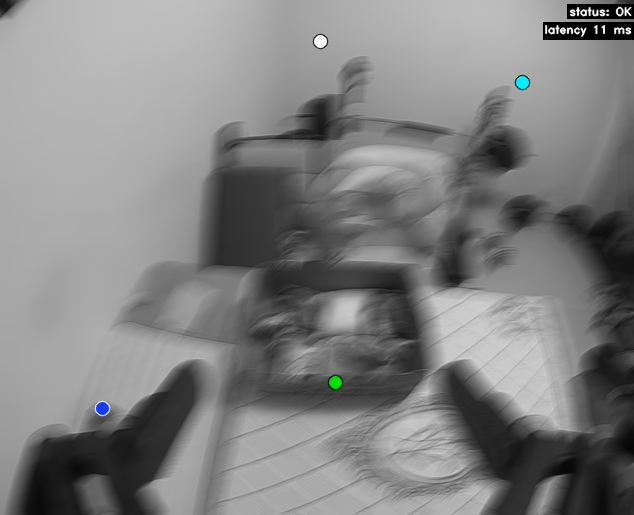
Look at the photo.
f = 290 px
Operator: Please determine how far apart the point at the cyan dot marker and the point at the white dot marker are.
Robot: 151.5 centimetres.
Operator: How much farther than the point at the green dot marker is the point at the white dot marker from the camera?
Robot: 113.5 centimetres.
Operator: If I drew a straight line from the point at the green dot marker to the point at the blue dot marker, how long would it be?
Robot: 52.5 centimetres.
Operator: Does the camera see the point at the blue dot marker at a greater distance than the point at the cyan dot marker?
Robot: Nope.
